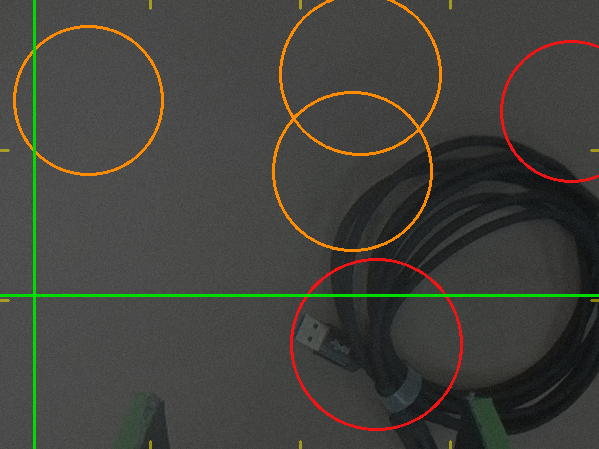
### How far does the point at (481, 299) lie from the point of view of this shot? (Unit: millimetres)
226

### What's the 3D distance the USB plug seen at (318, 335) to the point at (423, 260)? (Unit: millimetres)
54

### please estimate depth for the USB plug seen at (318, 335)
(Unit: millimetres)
214

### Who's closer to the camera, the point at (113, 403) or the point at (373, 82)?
point at (373, 82)

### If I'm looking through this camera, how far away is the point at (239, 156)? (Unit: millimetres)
211

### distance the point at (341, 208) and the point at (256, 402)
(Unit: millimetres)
100

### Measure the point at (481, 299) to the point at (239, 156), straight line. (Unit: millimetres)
124

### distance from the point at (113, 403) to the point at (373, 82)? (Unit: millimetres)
191

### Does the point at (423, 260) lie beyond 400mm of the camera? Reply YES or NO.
NO

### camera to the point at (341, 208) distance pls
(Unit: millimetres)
216

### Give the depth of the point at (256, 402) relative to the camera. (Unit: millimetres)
237

